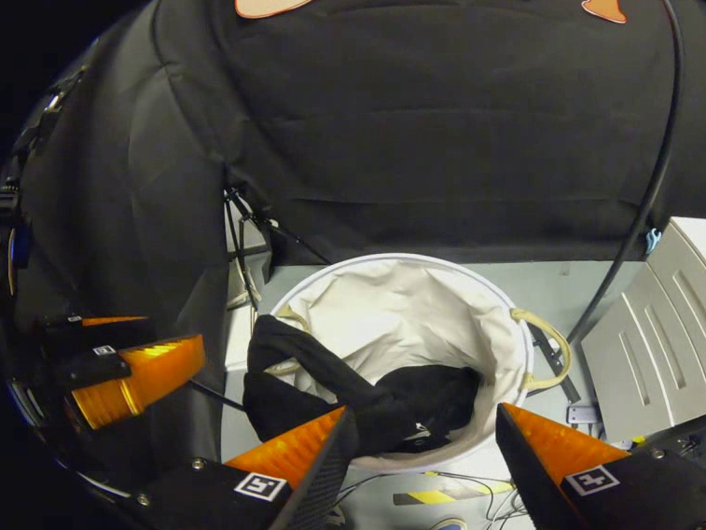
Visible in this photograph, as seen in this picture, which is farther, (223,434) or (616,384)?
(223,434)

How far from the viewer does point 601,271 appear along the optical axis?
92.2 centimetres

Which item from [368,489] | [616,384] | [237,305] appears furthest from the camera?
[237,305]

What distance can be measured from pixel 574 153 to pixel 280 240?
1.096 m

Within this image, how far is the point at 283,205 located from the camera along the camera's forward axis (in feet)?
3.382

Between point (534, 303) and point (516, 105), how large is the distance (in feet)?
2.550

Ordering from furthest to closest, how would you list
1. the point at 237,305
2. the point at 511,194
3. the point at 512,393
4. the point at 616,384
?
the point at 237,305
the point at 511,194
the point at 616,384
the point at 512,393

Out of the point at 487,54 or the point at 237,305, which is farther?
the point at 237,305

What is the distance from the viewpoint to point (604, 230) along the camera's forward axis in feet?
2.770

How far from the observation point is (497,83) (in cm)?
58.9

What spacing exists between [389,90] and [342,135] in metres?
0.202

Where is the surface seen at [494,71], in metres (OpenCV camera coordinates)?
(0.330, -0.591, 0.563)

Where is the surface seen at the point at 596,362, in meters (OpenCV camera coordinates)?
(0.706, 0.333, 0.622)

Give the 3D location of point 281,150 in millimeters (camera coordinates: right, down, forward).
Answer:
(-243, -404, 868)

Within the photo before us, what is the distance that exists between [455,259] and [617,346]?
696mm

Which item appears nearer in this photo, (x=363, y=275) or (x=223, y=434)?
(x=363, y=275)

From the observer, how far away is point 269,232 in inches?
43.91

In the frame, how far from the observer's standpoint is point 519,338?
0.386 m

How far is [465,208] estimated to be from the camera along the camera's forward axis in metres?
0.927

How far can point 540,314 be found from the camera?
89.9 centimetres

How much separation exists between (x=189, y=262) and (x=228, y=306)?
27.3cm

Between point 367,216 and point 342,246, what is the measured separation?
0.189 meters

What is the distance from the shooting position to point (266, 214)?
1028mm
